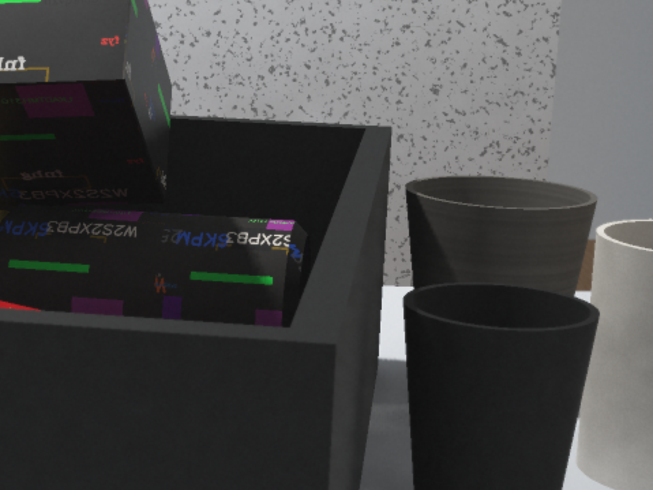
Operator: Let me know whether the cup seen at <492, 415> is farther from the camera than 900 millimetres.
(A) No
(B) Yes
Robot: (A) No
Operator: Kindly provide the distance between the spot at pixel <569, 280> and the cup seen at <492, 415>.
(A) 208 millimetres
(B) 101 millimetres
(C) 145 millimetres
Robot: (A) 208 millimetres
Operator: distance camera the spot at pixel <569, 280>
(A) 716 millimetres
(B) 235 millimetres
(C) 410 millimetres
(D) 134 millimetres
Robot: (A) 716 millimetres
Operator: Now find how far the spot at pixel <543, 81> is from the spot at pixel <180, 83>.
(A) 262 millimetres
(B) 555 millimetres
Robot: (A) 262 millimetres
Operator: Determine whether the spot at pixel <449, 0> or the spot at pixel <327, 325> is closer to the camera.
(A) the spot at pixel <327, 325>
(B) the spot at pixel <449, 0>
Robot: (A) the spot at pixel <327, 325>
